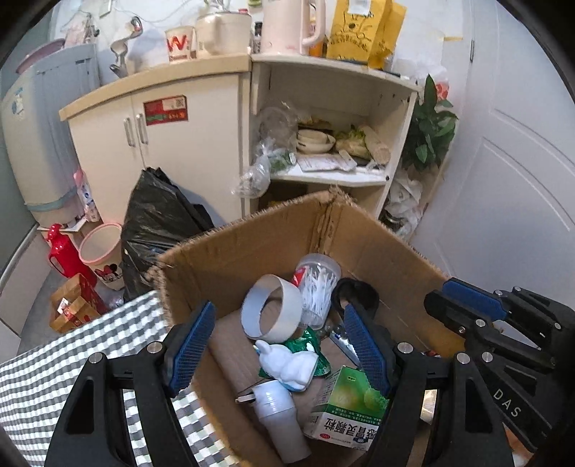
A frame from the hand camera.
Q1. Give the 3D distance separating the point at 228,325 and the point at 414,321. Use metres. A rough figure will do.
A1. The vector from the point at 228,325 to the point at 414,321 has a length of 0.24 metres.

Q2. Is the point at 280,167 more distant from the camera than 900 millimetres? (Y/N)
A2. N

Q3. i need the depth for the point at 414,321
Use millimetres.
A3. The point at 414,321 lies at roughly 222 millimetres from the camera.

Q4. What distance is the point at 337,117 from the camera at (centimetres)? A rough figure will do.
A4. The distance from the camera to the point at 337,117 is 83 centimetres.

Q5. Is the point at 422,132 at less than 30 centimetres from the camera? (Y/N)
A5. N

